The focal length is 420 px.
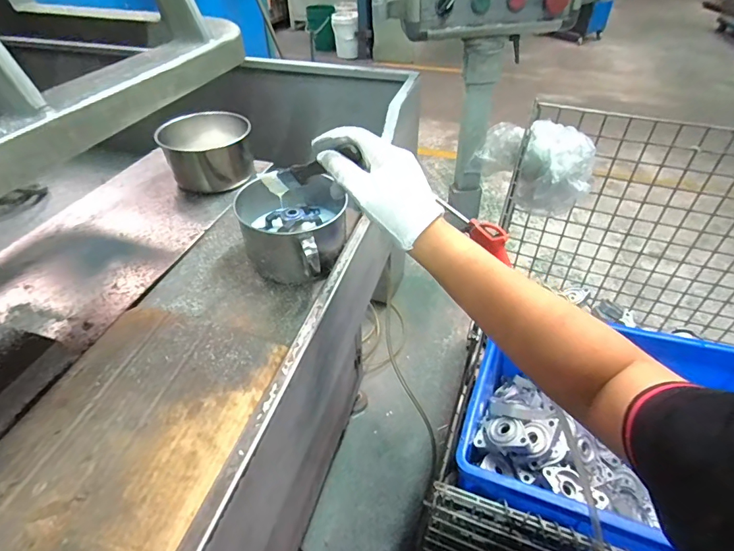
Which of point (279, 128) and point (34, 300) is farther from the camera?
point (279, 128)

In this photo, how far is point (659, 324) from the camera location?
1343 mm

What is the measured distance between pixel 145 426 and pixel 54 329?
0.715 feet

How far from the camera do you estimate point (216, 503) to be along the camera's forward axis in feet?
1.024

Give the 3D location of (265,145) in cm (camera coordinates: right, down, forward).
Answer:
(-22.7, -29.0, 93.2)

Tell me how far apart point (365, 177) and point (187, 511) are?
0.992 feet

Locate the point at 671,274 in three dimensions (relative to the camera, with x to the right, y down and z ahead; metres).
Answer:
(0.905, -0.003, 1.222)

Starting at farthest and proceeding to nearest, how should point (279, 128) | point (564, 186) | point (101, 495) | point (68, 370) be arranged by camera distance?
point (279, 128) → point (564, 186) → point (68, 370) → point (101, 495)

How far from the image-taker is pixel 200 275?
0.534 meters

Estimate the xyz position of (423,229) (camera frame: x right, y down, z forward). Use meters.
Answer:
(0.051, -0.041, 0.369)

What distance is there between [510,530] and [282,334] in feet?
1.734

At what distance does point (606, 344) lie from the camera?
35.5cm

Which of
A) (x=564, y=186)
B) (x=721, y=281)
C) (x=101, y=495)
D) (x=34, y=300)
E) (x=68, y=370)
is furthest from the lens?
(x=721, y=281)

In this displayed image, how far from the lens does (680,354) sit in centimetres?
91.1

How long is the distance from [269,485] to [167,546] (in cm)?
9.8

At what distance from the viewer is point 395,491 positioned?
1.147 meters

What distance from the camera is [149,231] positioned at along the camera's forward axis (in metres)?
0.624

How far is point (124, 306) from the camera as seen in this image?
1.682ft

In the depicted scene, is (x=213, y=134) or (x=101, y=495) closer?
(x=101, y=495)

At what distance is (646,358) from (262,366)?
1.151 feet

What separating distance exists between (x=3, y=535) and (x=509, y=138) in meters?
0.903

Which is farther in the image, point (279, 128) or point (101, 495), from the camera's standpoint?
point (279, 128)

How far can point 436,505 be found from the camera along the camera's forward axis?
2.352 ft
